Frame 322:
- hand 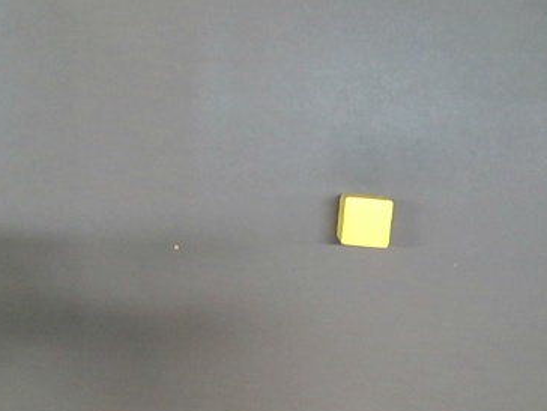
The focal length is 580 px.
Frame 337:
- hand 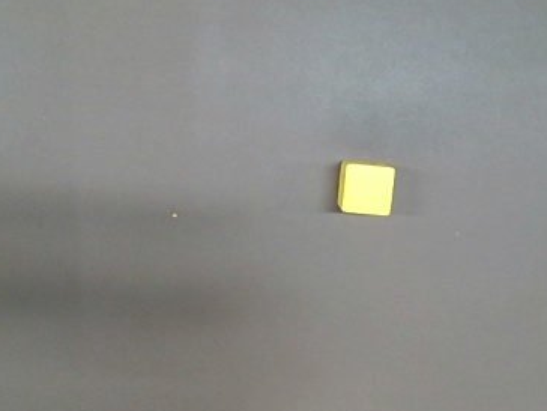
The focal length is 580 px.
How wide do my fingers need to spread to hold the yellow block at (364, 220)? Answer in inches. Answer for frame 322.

approx. 2.2 inches

